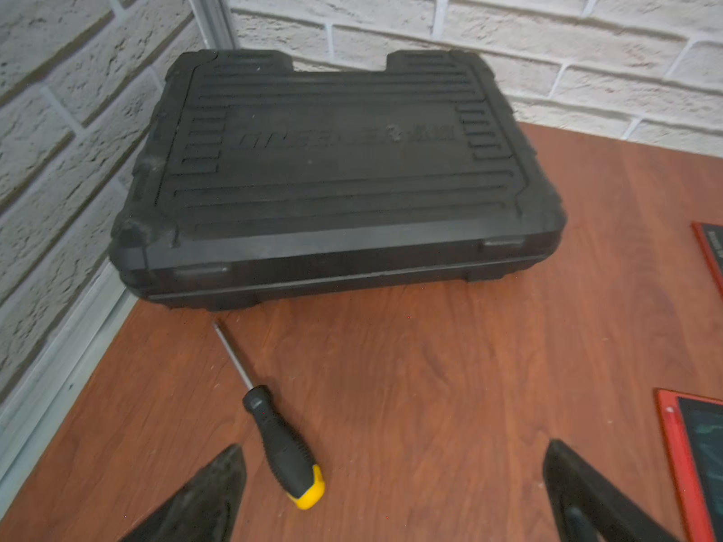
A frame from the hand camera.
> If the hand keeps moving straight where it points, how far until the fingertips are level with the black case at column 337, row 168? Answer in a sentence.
Along where the gripper points, the separation between its tips and the black case at column 337, row 168 is 8.7 inches.
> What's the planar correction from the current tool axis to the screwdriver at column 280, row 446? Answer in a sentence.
In the end effector's frame, pointing the fingers straight at the screwdriver at column 280, row 446 calls for a shift of 3.2 inches to the left and 4.2 inches down.
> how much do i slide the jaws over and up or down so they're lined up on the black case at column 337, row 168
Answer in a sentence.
Centering the claw on the black case at column 337, row 168 means moving it 2.1 inches to the left and 1.9 inches up.
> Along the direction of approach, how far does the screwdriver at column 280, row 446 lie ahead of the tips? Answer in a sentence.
The remaining forward travel before the fingers are even with the screwdriver at column 280, row 446 is 3.1 inches.
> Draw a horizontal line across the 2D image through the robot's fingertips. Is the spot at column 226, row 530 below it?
Yes.
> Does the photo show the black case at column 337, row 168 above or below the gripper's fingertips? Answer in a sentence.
The black case at column 337, row 168 appears above the gripper's fingertips in the photo.
